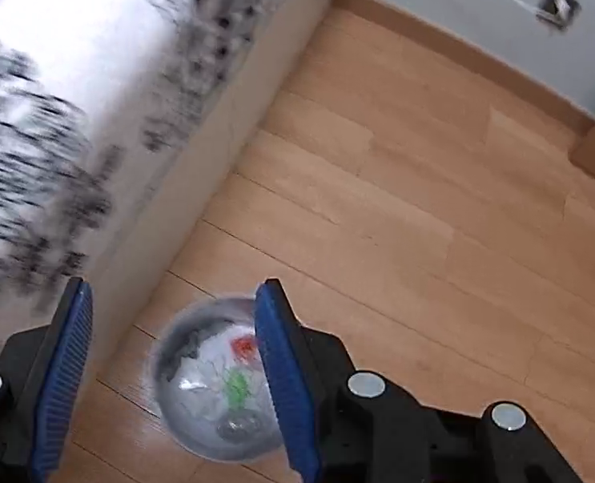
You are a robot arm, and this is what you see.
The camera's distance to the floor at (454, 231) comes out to one hundred four centimetres.
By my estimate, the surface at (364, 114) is one hundred ten centimetres from the camera.
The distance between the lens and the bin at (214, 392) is eighty-three centimetres.
